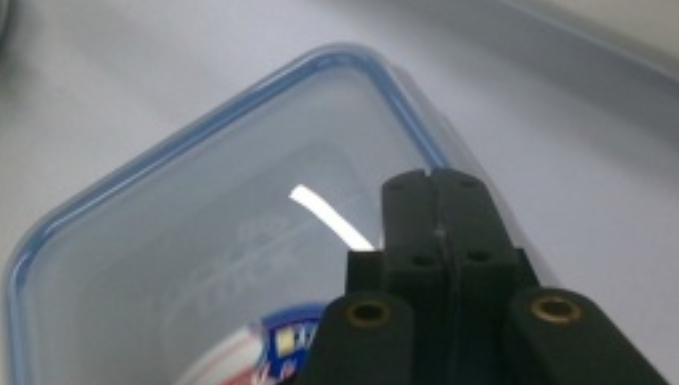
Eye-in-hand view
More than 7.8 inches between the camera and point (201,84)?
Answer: Yes.
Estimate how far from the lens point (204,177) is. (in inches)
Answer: 10 inches.
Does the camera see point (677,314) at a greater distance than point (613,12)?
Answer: No.
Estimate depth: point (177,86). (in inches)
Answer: 11 inches.
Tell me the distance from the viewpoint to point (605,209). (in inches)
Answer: 7 inches.
